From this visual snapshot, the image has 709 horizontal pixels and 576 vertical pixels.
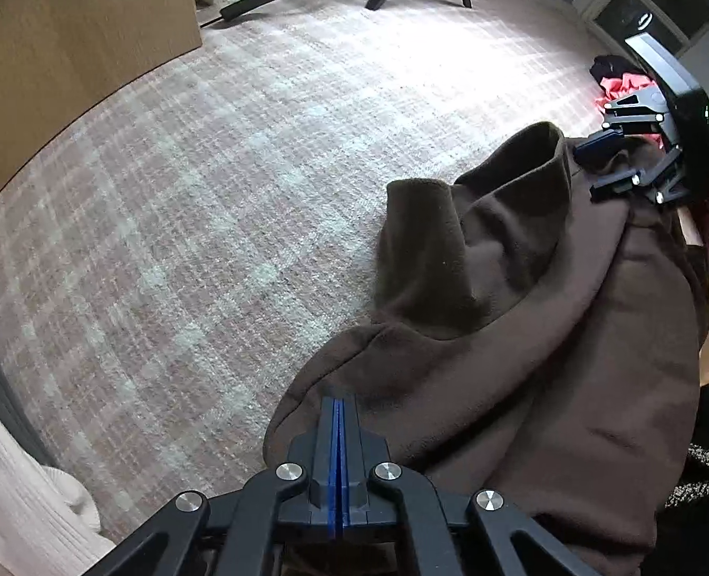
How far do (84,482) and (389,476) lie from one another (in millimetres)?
188

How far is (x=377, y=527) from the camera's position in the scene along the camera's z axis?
60 mm

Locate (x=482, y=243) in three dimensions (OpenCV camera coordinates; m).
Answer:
(0.074, -0.027, 0.178)

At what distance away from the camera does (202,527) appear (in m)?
0.053

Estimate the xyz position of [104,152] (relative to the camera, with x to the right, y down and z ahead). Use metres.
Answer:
(-0.192, -0.113, 0.183)

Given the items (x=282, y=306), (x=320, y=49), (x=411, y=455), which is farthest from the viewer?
(x=320, y=49)

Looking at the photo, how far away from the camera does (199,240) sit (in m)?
0.174

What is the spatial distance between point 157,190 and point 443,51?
0.325 m

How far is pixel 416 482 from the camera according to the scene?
0.069 metres

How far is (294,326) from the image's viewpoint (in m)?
0.172

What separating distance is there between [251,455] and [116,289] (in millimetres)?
125

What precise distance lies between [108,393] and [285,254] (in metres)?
0.133

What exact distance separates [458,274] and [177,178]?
0.182 metres

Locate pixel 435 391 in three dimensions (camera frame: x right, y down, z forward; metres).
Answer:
(0.038, 0.048, 0.143)

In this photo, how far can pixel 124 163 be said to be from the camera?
183 millimetres

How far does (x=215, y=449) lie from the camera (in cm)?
14.5

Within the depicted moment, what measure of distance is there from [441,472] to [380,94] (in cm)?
27.5

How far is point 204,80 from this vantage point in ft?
0.711

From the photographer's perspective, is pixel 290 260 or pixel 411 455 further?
pixel 290 260

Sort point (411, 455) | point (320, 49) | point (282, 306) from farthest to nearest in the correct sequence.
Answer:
1. point (320, 49)
2. point (282, 306)
3. point (411, 455)

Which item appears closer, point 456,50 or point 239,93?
point 239,93

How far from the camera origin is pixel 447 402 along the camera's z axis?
139 mm

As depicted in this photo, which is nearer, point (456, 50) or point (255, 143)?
point (255, 143)
